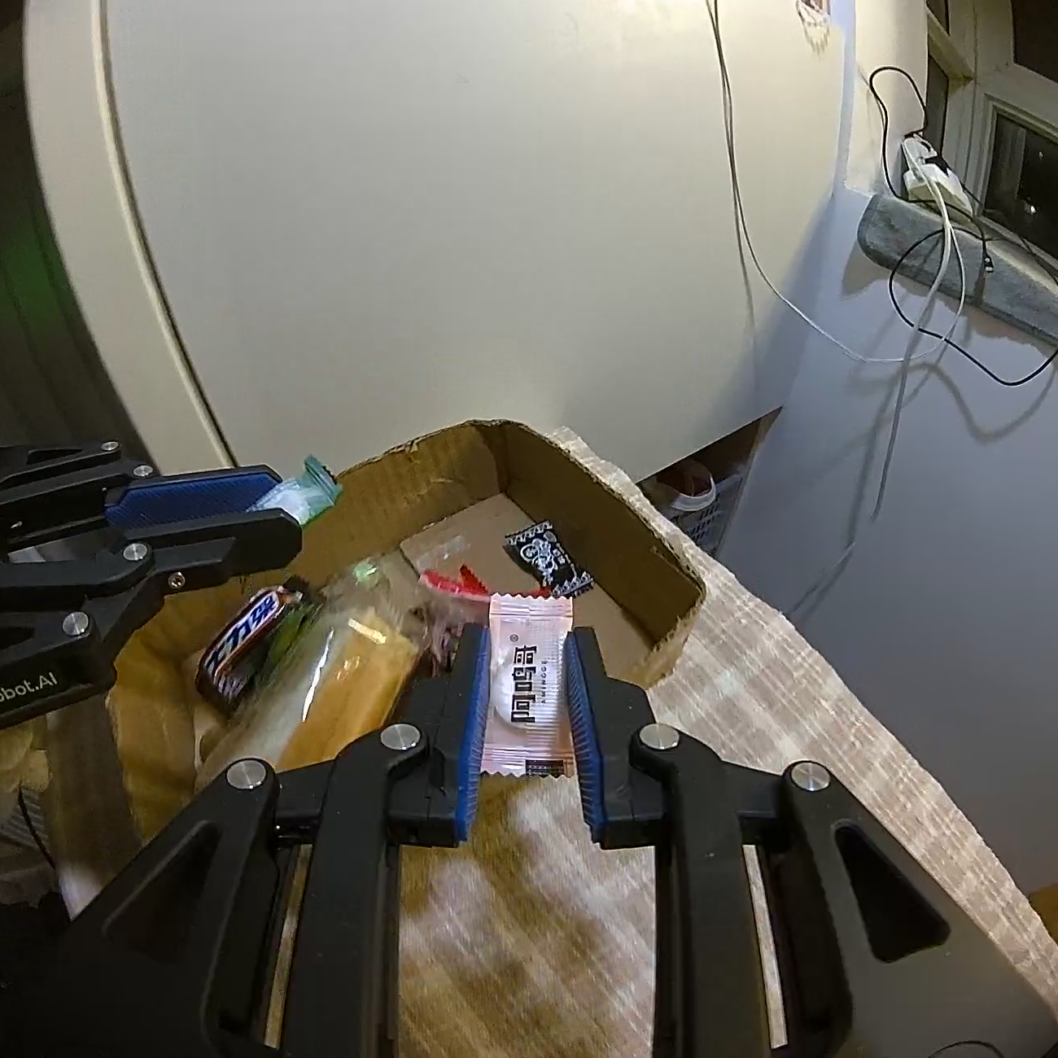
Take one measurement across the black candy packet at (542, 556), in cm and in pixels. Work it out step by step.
True span: about 4.9 cm
Opposite edges: (522, 529), (574, 597)
Apparent span = sqrt((574 - 522)^2 + (597 - 529)^2) = 86 px
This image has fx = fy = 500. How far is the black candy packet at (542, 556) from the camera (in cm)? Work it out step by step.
Distance from the camera = focal length * true span / apparent span = 500 * 4.9 / 86 = 28.5 cm
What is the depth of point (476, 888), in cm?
16.9
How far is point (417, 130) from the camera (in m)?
0.199
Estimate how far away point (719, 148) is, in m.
0.295
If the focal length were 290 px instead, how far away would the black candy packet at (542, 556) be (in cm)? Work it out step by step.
Distance from the camera = focal length * true span / apparent span = 290 * 4.9 / 86 = 16.5 cm
